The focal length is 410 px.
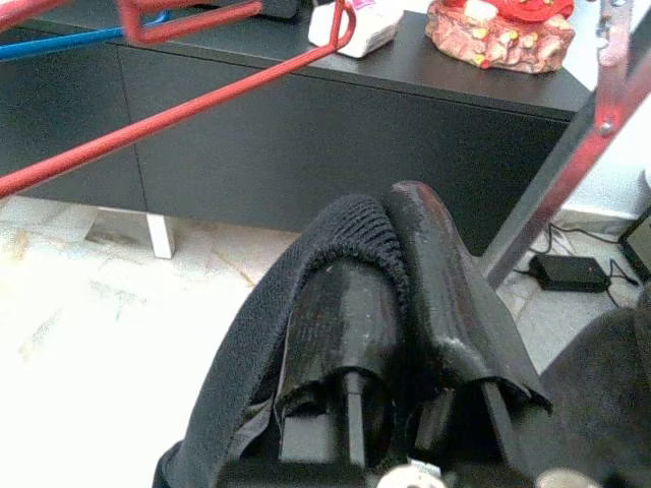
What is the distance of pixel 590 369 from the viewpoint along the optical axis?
451 mm

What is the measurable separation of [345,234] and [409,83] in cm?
56.3

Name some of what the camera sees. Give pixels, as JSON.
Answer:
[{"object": "black cloth", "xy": [254, 315]}, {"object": "black garment", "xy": [254, 346]}]

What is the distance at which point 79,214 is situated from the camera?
3.125 ft

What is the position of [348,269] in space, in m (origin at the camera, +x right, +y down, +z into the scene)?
(0.003, 0.005, 0.064)

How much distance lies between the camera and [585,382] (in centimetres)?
45.6

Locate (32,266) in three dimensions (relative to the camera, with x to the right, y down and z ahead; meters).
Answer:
(-0.600, 0.060, 0.834)

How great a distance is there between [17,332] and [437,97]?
819 millimetres

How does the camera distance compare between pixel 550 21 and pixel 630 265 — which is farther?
pixel 630 265

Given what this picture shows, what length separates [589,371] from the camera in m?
0.453

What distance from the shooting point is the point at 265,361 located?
8.1cm

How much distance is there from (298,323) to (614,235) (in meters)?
1.420

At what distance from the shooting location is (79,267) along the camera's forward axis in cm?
84.9

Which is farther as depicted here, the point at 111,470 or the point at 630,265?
the point at 630,265

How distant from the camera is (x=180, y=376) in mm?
724

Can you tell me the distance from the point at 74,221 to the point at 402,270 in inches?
41.34

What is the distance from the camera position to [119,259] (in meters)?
0.878

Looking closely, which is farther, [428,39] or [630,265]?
[630,265]
